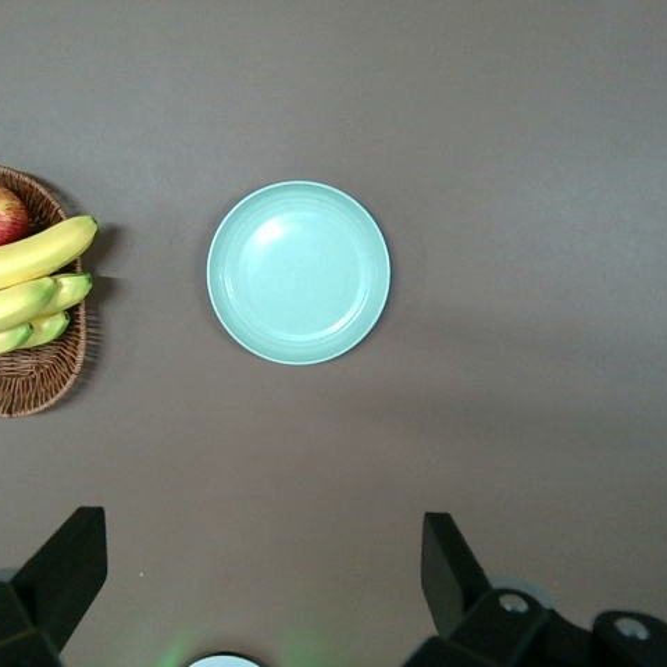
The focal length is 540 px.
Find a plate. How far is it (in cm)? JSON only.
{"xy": [299, 260], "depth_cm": 59.7}
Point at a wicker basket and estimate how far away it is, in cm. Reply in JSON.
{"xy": [18, 382], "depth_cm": 62.6}
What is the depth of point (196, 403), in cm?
63.6
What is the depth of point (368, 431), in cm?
63.5
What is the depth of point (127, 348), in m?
0.626
